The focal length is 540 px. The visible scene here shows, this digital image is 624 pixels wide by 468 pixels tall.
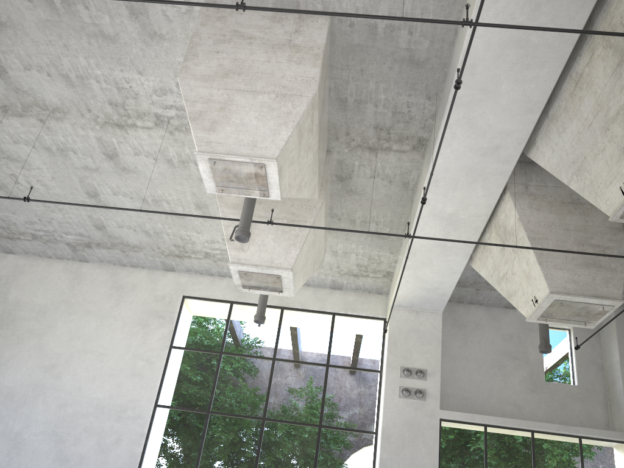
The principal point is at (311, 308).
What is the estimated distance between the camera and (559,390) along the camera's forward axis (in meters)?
14.3

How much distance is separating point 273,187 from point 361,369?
8369mm

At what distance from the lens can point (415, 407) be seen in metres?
13.3

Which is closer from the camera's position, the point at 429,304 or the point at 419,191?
the point at 419,191

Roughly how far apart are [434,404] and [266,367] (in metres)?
20.6

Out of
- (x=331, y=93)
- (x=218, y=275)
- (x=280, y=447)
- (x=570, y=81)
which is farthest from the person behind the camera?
(x=280, y=447)

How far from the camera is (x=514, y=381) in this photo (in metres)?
14.4

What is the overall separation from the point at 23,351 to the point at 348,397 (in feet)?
70.5

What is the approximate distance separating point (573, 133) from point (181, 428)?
85.2 feet

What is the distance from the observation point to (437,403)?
13393 mm

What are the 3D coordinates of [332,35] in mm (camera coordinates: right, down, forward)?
(312, -4174, 8170)

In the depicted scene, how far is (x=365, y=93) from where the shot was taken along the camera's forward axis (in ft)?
29.8

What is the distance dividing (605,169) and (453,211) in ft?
11.6

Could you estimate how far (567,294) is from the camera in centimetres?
883

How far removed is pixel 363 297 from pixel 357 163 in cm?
554

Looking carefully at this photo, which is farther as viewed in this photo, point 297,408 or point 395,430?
point 297,408

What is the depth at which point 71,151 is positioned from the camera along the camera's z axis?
11.5 m

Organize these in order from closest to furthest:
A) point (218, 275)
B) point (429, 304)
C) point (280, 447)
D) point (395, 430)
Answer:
point (395, 430)
point (429, 304)
point (218, 275)
point (280, 447)

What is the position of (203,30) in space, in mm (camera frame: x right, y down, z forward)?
(-1562, -4009, 7727)

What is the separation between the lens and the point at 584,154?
7505 mm

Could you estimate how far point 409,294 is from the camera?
1376cm

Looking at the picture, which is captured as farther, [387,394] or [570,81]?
[387,394]

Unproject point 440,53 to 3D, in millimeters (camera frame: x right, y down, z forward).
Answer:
(1971, -3912, 8226)
